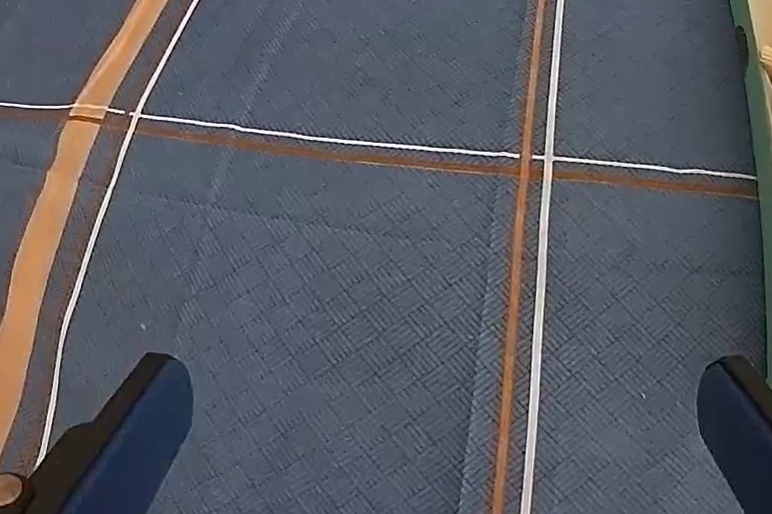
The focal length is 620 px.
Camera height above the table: 216 mm.
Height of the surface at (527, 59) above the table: 0 mm.
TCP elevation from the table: 85 mm.
